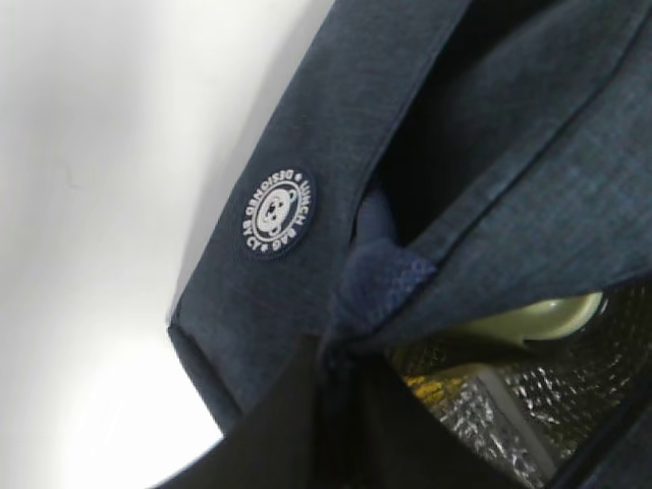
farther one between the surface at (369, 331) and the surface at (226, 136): The surface at (226, 136).
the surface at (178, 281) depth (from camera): 22.1 cm.
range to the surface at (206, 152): 22.9 cm.
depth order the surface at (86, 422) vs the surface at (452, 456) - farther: The surface at (86, 422).
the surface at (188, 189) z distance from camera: 22.7 cm.
